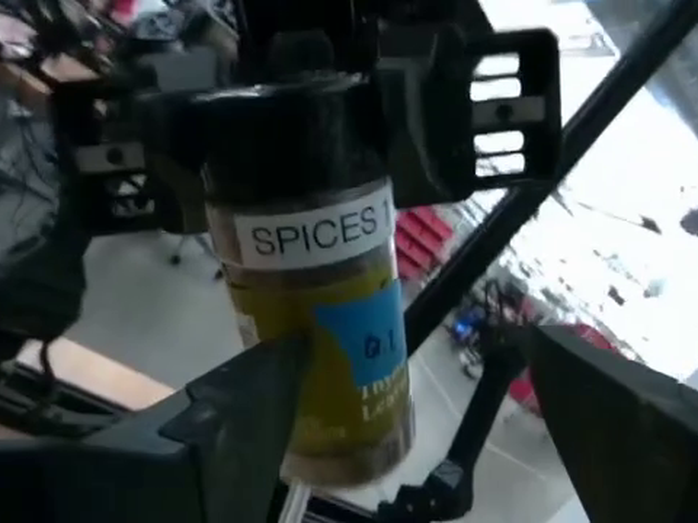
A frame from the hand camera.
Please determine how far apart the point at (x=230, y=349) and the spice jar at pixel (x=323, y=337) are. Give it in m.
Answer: 3.0
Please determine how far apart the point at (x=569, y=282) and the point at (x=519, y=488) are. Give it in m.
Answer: 1.6
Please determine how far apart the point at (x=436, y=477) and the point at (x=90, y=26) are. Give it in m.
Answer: 2.2
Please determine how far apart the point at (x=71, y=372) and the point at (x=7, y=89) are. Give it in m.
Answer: 1.6
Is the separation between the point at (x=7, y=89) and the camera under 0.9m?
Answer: no
